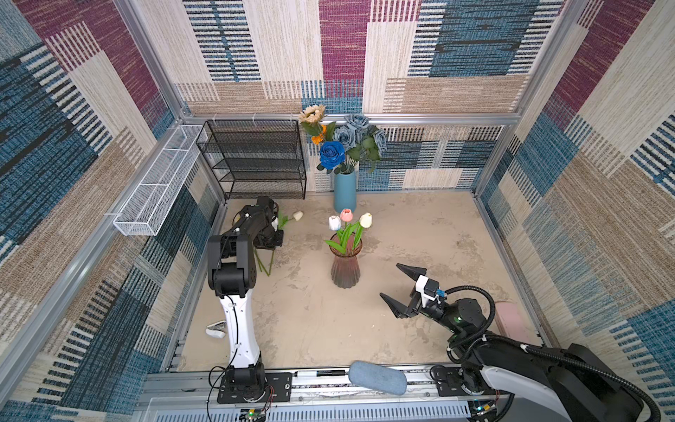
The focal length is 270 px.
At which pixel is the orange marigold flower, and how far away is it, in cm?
(316, 140), 96.0 cm
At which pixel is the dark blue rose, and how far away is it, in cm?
(333, 153), 71.7 cm
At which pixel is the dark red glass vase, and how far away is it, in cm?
(345, 274), 87.0 cm
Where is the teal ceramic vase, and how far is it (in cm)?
(345, 189), 106.8 cm
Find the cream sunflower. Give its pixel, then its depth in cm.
(312, 114), 86.9 cm
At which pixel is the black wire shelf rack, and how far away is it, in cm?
(250, 159), 112.8 cm
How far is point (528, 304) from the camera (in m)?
0.96
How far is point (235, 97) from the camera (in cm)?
91.7
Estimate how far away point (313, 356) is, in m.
0.80
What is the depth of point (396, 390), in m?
0.72
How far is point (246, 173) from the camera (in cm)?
118.1
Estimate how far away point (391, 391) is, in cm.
71.8
